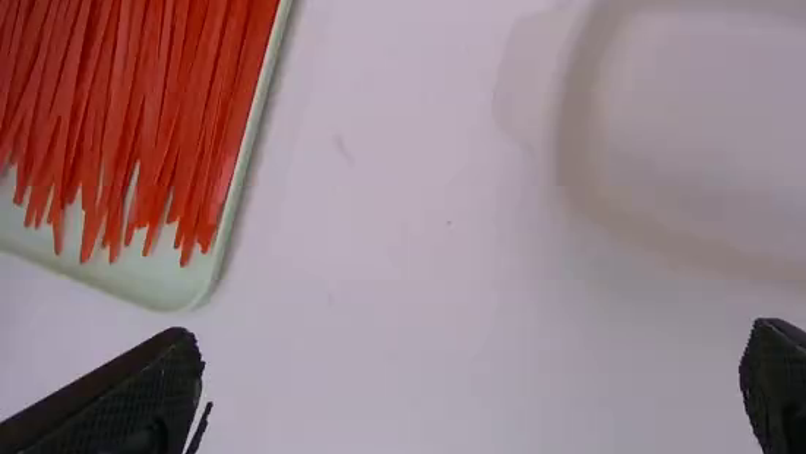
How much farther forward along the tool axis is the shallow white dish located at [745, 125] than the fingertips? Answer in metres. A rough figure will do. 0.18 m
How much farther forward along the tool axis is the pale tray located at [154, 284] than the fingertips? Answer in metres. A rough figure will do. 0.20 m
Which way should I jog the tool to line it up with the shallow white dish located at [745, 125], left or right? Right
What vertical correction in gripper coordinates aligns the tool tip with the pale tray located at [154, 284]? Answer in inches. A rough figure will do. 6 in down
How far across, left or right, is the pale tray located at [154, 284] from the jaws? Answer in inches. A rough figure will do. 7 in left
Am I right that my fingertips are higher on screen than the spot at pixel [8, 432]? Yes
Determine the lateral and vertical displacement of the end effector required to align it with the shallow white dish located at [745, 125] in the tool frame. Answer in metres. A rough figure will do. 0.13 m right, 0.04 m down
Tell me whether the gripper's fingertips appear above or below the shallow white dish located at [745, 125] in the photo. Below
